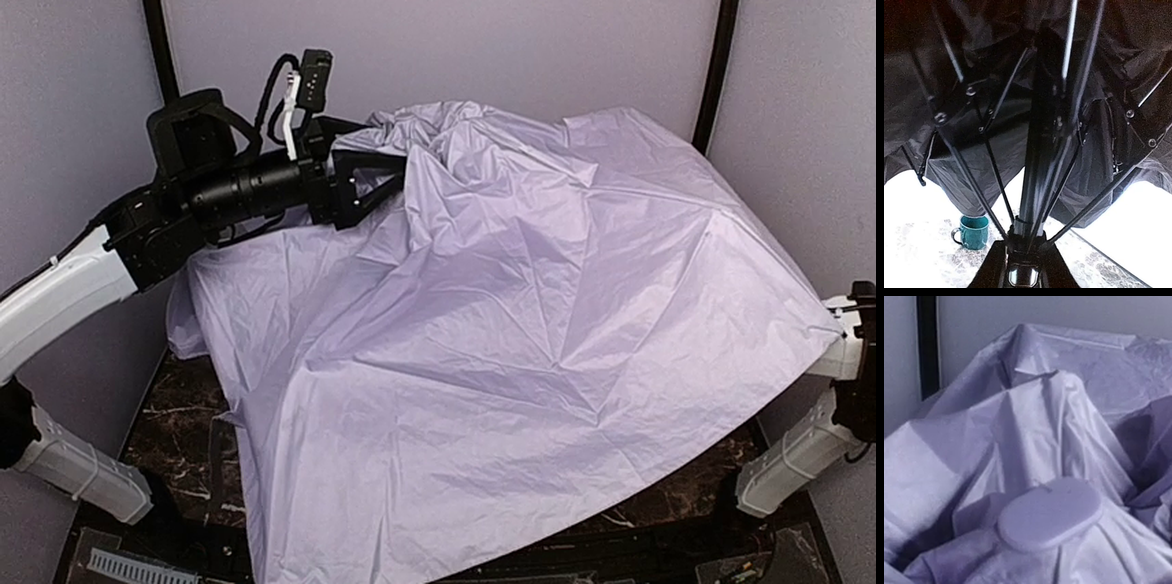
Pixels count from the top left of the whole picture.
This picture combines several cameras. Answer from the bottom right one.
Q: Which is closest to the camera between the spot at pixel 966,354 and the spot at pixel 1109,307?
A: the spot at pixel 1109,307
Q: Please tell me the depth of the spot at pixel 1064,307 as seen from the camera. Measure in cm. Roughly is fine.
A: 74 centimeters
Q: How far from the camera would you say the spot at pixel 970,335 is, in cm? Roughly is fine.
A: 85 centimeters
